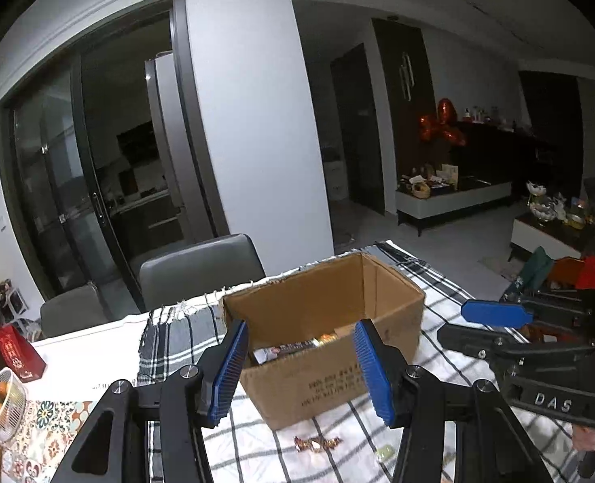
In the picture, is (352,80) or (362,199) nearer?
(352,80)

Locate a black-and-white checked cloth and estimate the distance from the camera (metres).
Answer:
(438, 309), 0.408 metres

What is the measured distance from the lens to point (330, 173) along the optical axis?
10.884ft

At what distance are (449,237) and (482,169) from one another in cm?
124.2

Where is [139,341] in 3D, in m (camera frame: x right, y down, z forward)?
(-0.373, 0.225, 0.464)

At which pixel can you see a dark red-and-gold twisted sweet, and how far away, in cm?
[317, 443], 23.4 cm

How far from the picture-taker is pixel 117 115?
2470 mm

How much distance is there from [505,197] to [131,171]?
17.098ft

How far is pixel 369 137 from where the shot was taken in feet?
8.38

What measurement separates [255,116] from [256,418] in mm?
1245

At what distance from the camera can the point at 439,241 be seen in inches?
80.78

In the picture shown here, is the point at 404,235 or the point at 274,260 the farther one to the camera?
the point at 404,235

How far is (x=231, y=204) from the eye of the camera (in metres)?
1.31

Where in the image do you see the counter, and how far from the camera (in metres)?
[102,350], 0.443 metres

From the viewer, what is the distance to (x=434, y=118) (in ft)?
6.73

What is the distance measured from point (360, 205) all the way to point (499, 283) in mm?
2143

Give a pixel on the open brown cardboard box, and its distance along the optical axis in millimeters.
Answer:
(325, 330), 381 millimeters

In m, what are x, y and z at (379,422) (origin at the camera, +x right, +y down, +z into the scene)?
(0.107, 0.234, 0.248)

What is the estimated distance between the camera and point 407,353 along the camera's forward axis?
0.923 ft

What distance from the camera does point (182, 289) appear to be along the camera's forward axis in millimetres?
621

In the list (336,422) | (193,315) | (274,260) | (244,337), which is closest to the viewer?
(244,337)
